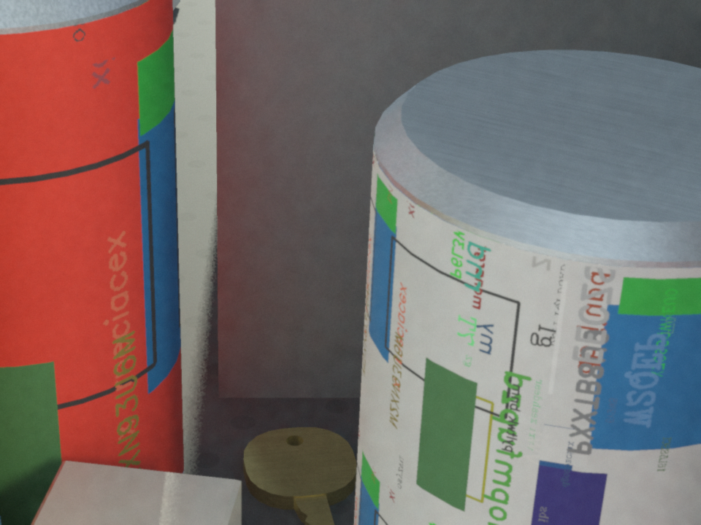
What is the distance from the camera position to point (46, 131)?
23.5cm

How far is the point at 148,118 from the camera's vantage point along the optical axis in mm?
251

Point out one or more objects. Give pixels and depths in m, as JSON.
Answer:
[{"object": "key", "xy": [301, 471], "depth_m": 0.311}]

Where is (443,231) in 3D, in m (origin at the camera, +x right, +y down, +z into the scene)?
(0.013, -0.004, 0.201)

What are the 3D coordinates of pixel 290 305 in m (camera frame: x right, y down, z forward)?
(-0.014, 0.010, 0.329)

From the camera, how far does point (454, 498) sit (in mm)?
219

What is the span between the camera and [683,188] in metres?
0.20

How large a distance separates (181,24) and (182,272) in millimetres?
204

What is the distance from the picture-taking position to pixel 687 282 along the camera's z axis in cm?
19.2

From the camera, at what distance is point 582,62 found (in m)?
0.24

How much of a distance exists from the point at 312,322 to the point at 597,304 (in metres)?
0.15

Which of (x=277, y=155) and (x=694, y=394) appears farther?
(x=277, y=155)

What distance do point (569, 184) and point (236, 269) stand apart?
0.449 ft

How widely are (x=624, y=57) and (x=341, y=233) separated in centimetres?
9.5

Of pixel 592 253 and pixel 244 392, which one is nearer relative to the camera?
pixel 592 253

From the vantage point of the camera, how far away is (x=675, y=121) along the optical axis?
0.22 meters

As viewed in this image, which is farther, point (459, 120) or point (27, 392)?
point (27, 392)

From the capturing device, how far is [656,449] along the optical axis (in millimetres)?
206
